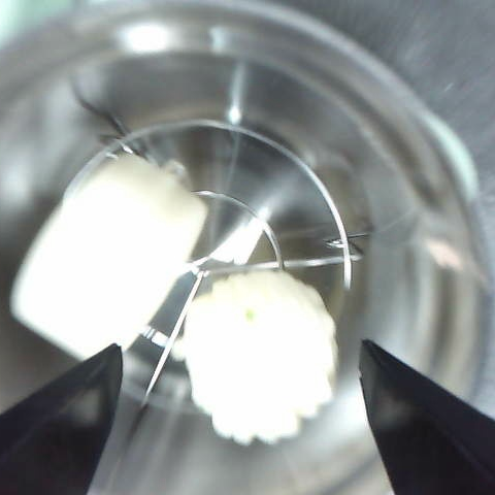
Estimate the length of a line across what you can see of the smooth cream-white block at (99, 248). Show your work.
Actual size ≈ 3.9 cm
Edge pixels: (53, 216), (166, 296)
Size in the image = √((166 - 53)² + (296 - 216)²) = 138 px
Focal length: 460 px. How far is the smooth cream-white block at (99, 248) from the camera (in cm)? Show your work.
Distance = focal length · actual size / size in the image = 460 · 3.9 / 138 = 13.0 cm
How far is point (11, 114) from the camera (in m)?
0.154
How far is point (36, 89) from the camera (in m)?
0.157
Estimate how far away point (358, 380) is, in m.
0.208
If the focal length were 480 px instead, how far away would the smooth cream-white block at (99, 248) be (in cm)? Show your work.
Distance = focal length · actual size / size in the image = 480 · 3.9 / 138 = 13.6 cm
